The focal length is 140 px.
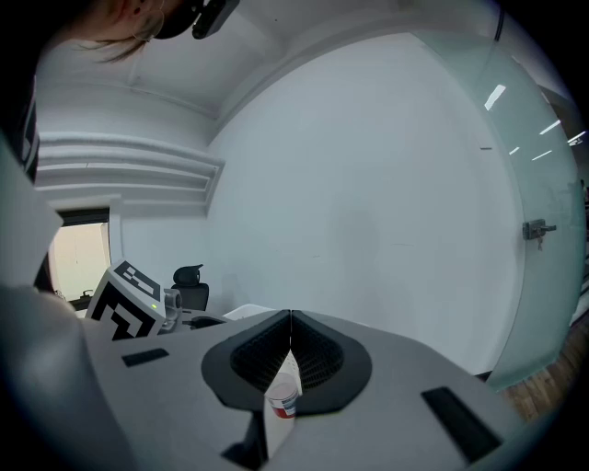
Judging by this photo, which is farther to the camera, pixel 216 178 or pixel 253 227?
pixel 216 178

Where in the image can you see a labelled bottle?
(285,403)

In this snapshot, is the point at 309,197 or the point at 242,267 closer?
the point at 309,197

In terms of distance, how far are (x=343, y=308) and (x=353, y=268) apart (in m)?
0.249

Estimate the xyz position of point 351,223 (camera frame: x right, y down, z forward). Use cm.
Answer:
(29.2, -7.6, 67.6)

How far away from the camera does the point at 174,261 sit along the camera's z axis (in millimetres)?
1143

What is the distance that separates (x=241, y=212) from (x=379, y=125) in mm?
1108

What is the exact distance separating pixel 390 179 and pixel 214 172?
156.2 cm

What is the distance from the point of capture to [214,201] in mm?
1327

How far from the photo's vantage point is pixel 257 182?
0.991 meters

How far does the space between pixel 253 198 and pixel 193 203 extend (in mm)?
889

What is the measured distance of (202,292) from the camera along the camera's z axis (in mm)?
831

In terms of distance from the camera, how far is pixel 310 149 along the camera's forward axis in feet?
2.462

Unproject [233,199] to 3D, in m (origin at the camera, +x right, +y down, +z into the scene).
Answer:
(-0.536, -0.346, 1.156)

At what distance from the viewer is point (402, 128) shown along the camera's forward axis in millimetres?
479

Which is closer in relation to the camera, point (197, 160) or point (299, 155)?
point (299, 155)

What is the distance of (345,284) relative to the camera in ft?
2.324

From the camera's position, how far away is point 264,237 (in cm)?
99.0
